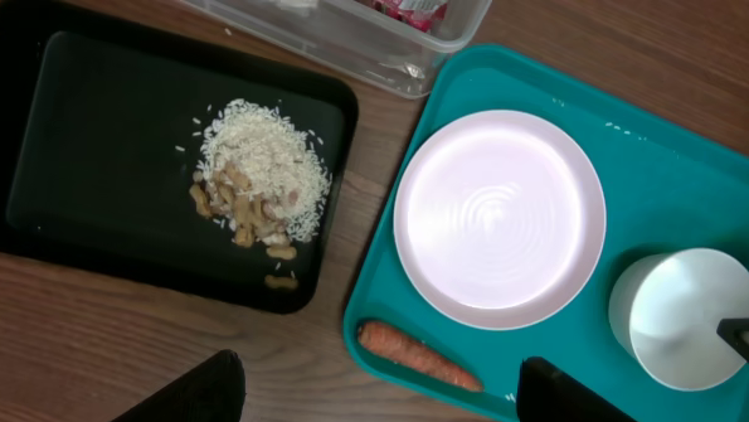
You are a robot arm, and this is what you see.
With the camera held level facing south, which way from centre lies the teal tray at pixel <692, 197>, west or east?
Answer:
West
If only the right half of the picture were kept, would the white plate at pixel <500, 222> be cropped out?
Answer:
No
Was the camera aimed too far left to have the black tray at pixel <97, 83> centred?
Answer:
No
